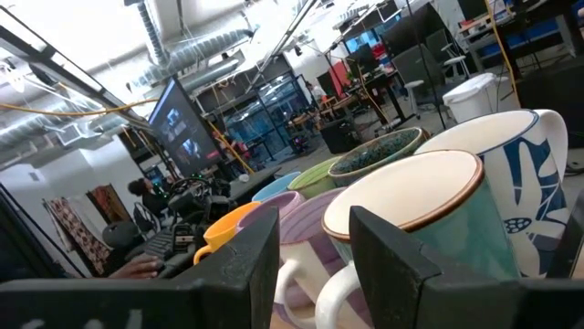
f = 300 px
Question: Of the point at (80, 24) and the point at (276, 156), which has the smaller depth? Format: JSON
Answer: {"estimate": "point at (80, 24)"}

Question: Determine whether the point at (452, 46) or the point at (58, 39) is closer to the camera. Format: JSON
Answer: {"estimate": "point at (58, 39)"}

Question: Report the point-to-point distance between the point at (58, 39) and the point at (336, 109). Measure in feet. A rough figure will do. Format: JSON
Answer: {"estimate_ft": 11}

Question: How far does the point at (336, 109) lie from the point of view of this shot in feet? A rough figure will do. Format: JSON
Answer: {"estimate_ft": 15}

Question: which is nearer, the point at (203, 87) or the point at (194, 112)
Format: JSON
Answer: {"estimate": "point at (194, 112)"}

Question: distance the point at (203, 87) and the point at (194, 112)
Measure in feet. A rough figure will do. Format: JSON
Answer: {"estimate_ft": 14}

